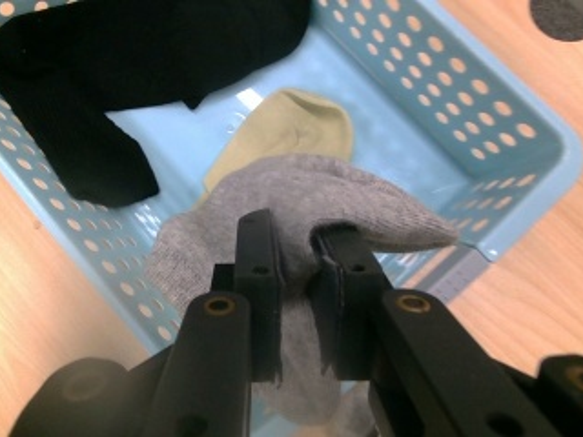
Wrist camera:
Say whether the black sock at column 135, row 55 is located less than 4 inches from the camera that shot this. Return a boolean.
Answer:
false
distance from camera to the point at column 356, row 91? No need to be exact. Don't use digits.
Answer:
eleven inches
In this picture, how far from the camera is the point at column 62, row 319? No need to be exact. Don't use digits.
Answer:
eleven inches
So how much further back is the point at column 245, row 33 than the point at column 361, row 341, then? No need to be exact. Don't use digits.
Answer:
seven inches
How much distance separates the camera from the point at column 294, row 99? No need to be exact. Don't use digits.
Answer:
ten inches
